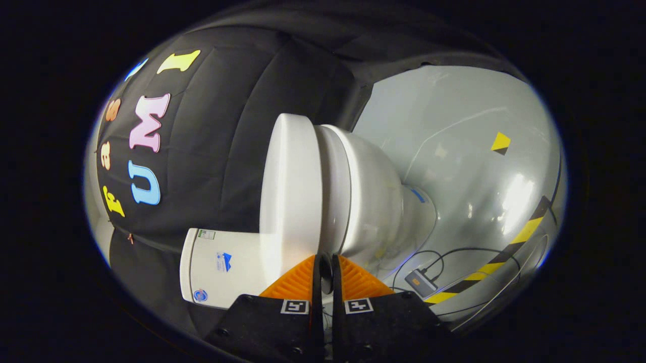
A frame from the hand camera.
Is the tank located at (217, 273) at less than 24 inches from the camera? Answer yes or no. Yes
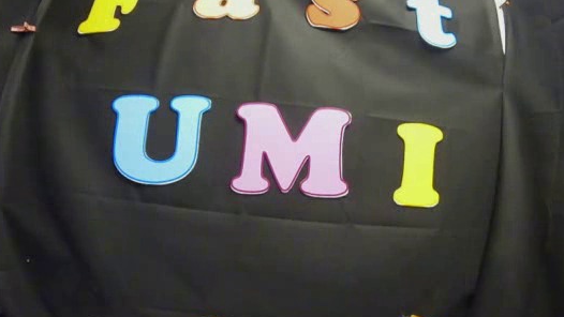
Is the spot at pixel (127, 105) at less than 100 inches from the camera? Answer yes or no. Yes
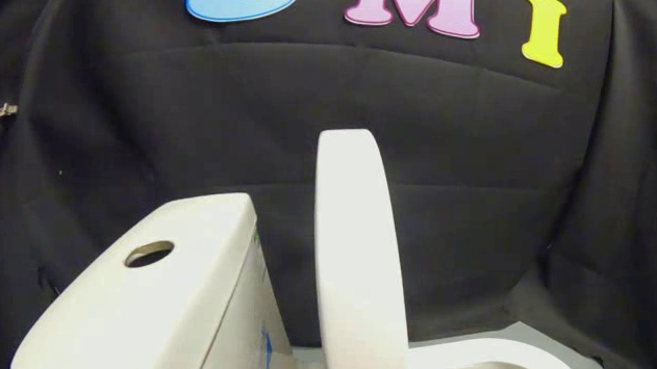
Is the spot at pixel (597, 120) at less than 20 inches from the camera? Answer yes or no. No
